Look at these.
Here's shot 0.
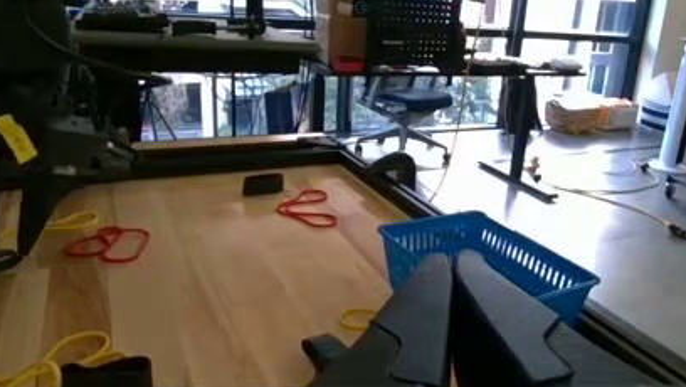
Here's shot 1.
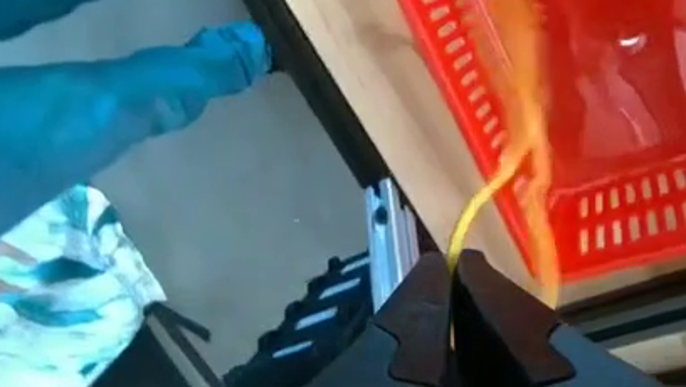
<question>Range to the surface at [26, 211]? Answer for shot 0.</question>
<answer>1.7 feet</answer>
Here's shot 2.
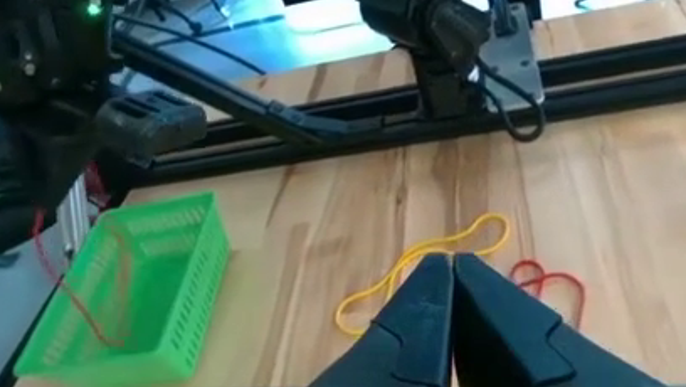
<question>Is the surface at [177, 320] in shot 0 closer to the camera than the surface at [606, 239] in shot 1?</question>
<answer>no</answer>
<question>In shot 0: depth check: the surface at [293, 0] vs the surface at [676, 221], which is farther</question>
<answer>the surface at [293, 0]</answer>
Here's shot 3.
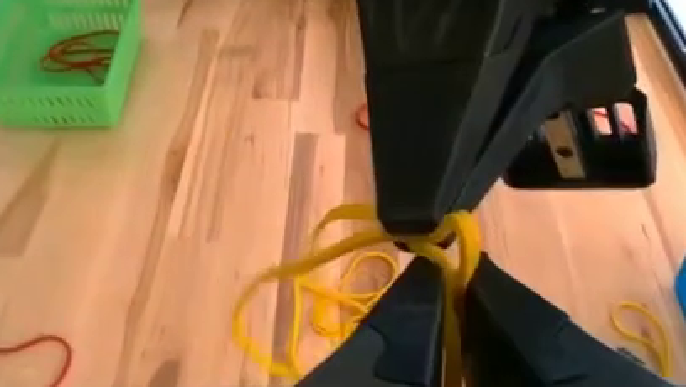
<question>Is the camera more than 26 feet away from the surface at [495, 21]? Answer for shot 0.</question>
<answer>no</answer>
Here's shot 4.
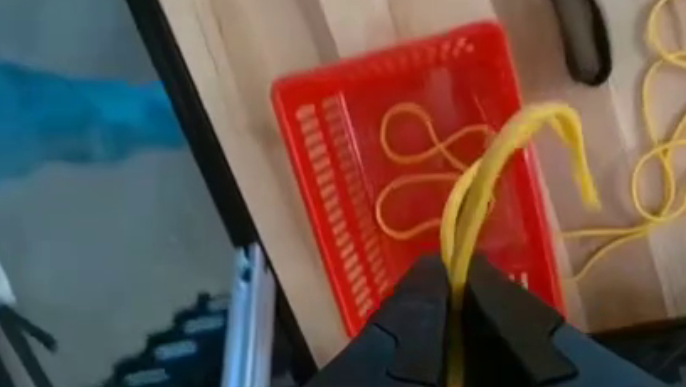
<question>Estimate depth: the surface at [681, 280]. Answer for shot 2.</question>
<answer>1.1 feet</answer>
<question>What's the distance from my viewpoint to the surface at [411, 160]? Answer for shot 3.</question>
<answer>0.3 feet</answer>
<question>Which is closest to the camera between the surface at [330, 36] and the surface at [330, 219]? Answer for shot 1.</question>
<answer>the surface at [330, 36]</answer>
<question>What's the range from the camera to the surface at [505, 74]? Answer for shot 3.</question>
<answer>0.3 feet</answer>
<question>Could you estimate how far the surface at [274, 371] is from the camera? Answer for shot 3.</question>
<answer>1.2 feet</answer>
